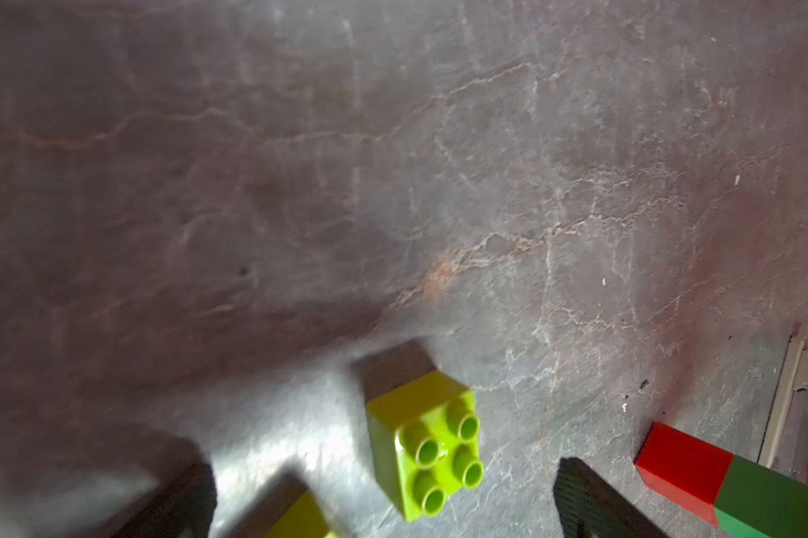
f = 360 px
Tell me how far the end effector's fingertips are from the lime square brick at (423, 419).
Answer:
2 cm
